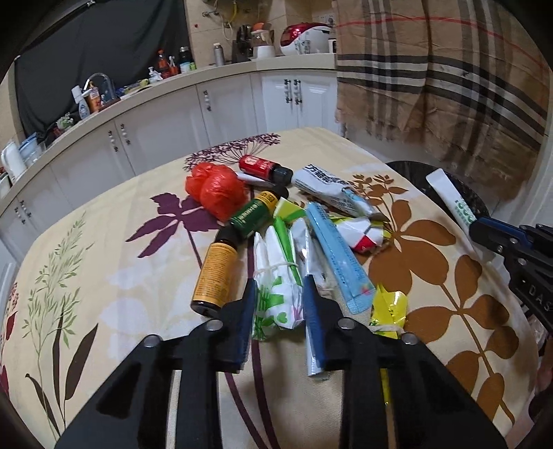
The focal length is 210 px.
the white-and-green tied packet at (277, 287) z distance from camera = 12.4 cm
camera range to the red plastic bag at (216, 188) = 17.9 cm
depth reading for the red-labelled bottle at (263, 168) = 23.6 cm
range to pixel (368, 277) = 14.5 cm
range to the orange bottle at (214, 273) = 13.8 cm
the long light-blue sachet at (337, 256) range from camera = 14.1 cm
